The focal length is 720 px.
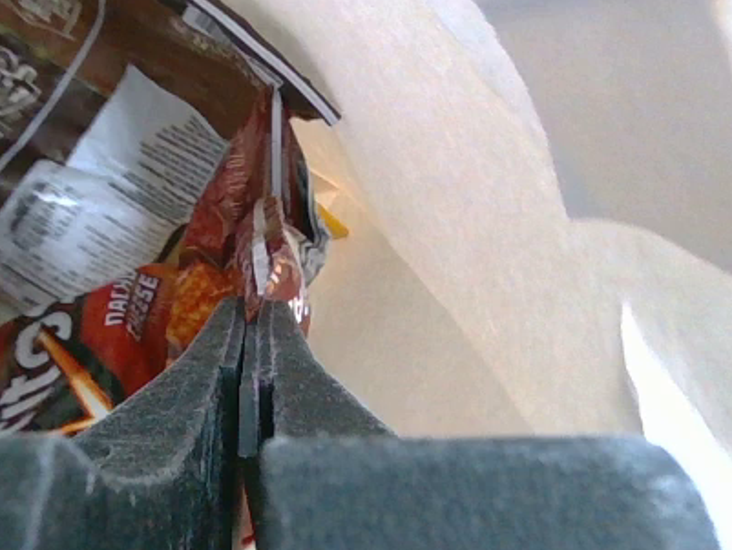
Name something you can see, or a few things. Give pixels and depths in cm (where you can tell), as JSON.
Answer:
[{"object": "brown packet", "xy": [8, 55], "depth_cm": 29.3}, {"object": "red-brown chip bag", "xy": [218, 211]}]

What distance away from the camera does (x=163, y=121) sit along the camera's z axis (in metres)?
0.32

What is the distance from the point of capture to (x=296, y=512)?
33 millimetres

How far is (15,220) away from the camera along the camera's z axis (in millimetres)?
303

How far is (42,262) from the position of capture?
1.014 ft

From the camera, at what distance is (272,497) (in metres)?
0.03

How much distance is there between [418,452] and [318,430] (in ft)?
0.16

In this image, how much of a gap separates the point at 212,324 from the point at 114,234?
8.51 inches

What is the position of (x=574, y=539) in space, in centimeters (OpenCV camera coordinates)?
(0.9, 1.2, 3.3)

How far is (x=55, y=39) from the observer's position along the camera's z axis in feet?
0.97

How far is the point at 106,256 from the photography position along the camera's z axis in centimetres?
31.9

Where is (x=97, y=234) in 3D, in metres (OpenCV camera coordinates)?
(-0.122, -0.018, 0.316)

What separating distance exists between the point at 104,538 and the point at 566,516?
0.02 metres

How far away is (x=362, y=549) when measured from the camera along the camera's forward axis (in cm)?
3.2

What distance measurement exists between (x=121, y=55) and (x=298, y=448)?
12.20 inches
